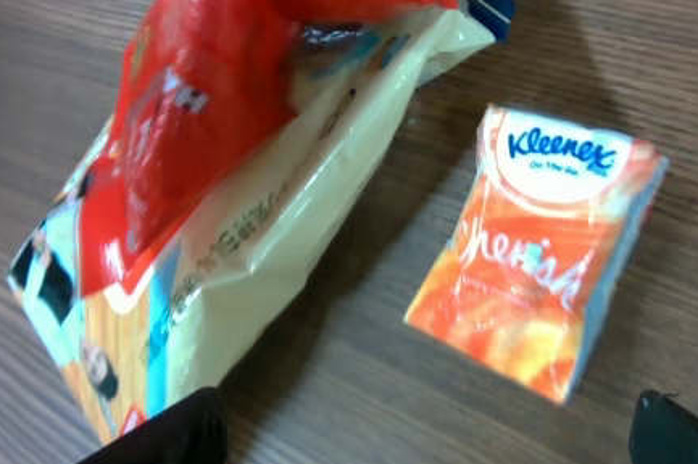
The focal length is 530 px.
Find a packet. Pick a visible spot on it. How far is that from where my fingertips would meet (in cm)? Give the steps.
Where the fingertips would meet: pixel (427, 414), depth ≈ 9.5 cm
Packet: pixel (515, 295), depth ≈ 14.1 cm
Forward = object depth - fingertip depth = 14.1 - 9.5 = 4.6 cm
Right of the fingertips ≈ 2.4 cm
Down from the fingertips ≈ -1.5 cm
Straight-line distance = √(forward² + right² + down²) = √(4.6² + 2.4² + (-1.5)²) = 5.4 cm
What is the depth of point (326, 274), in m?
0.200
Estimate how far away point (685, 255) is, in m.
0.156
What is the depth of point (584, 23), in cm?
17.1
